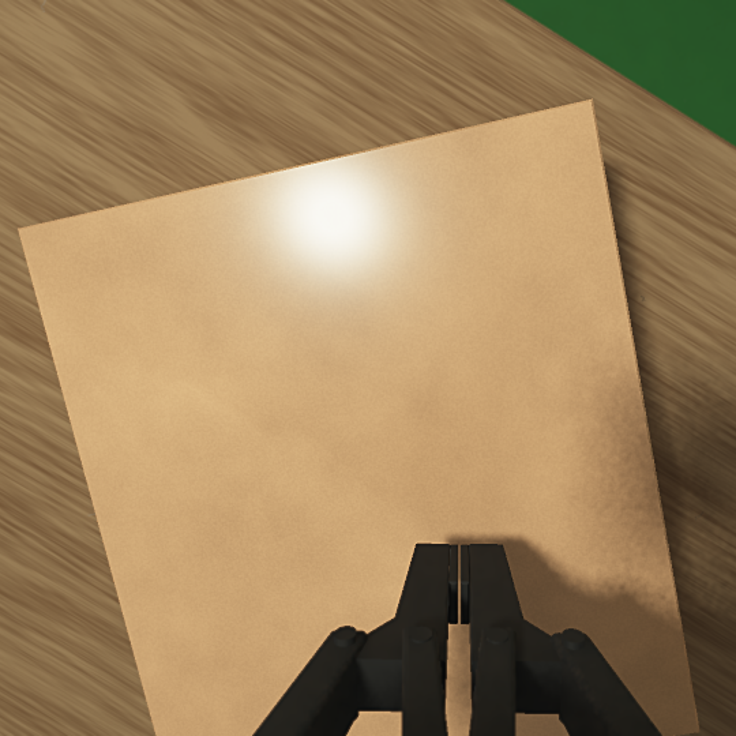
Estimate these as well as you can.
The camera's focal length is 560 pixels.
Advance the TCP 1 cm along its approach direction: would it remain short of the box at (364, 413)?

yes

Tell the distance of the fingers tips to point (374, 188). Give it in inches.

4.4 in

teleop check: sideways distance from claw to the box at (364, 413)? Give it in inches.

1.2 in left

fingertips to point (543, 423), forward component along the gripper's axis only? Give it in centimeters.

2.4 cm

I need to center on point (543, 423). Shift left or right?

right

